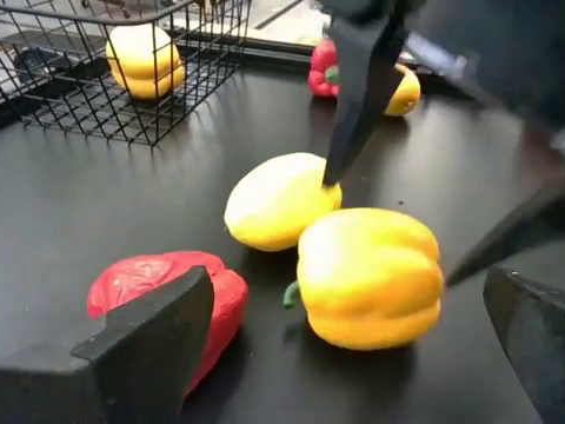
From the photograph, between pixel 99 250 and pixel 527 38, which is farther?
pixel 99 250

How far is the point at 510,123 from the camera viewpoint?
42.8cm

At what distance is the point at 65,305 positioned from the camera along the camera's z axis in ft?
0.796

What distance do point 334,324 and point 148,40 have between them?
0.402 m

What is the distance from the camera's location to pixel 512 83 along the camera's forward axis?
13.0 centimetres

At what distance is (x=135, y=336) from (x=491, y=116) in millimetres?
486

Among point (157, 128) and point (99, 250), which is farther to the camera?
point (157, 128)

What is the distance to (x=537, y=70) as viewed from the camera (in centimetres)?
12.4

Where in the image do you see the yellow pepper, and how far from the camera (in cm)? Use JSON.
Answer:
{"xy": [367, 277], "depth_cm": 18.0}

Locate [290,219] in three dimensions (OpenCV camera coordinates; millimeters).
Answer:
(6, 5, 250)

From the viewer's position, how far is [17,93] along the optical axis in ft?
1.483

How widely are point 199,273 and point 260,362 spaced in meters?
0.128

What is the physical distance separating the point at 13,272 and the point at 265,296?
166mm

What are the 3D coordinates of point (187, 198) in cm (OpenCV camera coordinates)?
(-7.7, -1.1, 32.3)

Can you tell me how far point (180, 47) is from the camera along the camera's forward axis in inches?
23.21

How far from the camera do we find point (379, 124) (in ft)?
1.400

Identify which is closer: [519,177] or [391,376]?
[391,376]

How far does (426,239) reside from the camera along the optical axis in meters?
0.205
